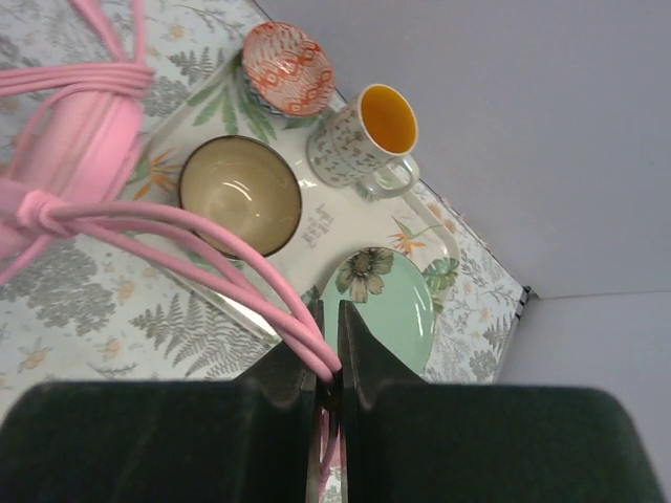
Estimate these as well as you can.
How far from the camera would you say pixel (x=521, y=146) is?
547 mm
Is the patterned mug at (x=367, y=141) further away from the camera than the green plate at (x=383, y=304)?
No
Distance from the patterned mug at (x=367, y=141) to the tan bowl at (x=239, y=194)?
156 mm
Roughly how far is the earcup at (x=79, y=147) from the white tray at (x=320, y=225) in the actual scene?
332 mm
